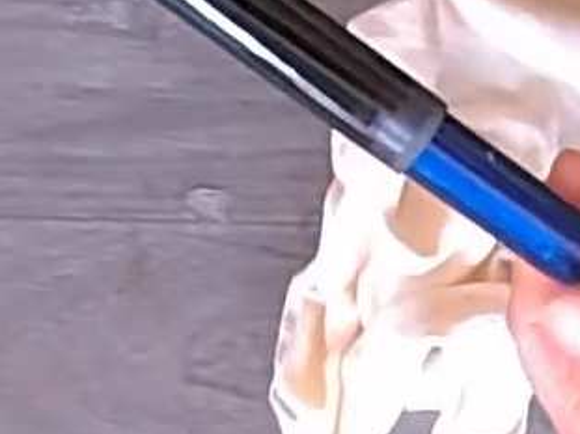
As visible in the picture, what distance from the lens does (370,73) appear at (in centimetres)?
28.9

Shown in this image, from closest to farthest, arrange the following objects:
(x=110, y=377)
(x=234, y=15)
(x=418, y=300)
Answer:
(x=234, y=15) → (x=418, y=300) → (x=110, y=377)

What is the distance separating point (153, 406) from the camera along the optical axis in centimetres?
45.5

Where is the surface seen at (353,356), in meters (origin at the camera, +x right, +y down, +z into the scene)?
(0.021, 0.046, 0.424)

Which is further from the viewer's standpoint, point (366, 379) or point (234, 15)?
point (366, 379)

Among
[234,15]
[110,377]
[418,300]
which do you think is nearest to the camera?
[234,15]

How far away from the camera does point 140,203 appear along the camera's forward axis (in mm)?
481

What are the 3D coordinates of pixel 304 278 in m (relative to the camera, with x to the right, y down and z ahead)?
(0.005, 0.021, 0.455)

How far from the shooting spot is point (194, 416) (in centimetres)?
45.3

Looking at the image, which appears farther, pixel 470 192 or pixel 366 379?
pixel 366 379

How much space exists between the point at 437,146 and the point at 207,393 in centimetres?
19.0

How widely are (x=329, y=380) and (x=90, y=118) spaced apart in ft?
0.462

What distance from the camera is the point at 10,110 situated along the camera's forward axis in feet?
1.639

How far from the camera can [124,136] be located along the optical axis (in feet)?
1.606

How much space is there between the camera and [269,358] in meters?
0.458

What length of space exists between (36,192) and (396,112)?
23.0cm

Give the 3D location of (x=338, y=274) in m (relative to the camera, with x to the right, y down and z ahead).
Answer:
(0.017, 0.020, 0.444)

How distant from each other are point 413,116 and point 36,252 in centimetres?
22.6

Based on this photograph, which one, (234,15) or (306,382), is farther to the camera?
(306,382)

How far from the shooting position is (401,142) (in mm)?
289

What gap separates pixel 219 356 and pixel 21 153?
0.357 feet

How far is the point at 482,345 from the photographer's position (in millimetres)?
407

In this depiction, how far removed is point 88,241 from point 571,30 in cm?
18.7
